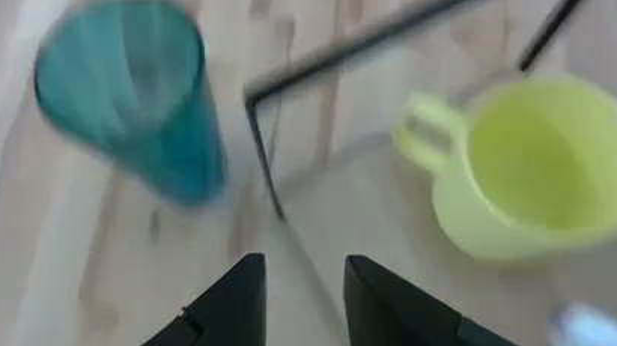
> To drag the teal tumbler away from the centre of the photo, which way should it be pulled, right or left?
left
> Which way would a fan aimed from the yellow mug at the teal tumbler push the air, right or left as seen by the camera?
left
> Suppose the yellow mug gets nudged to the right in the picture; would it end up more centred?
no
